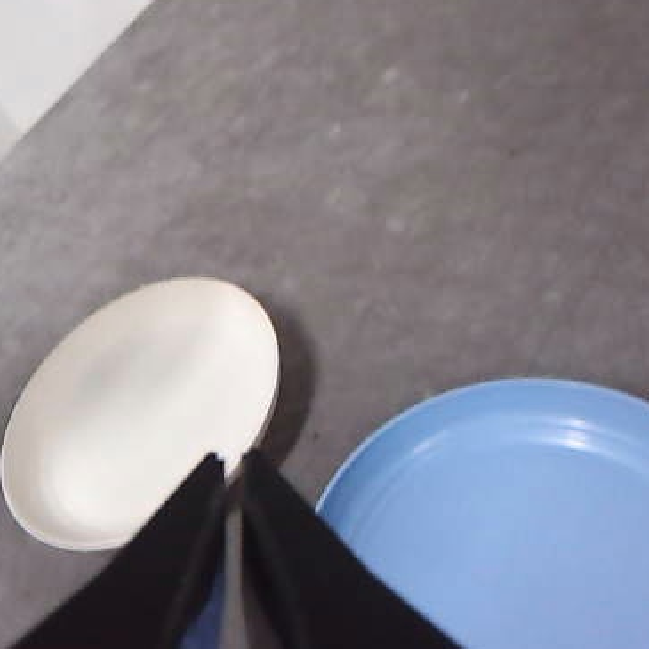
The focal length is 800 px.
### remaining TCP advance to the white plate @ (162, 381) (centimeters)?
36.9 cm

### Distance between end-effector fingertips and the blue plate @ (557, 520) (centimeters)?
29.3 cm

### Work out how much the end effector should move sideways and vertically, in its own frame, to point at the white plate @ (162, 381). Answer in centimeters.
left: 4.5 cm and down: 18.0 cm

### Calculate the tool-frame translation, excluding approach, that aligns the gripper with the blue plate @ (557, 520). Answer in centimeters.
right: 14.8 cm and down: 15.9 cm

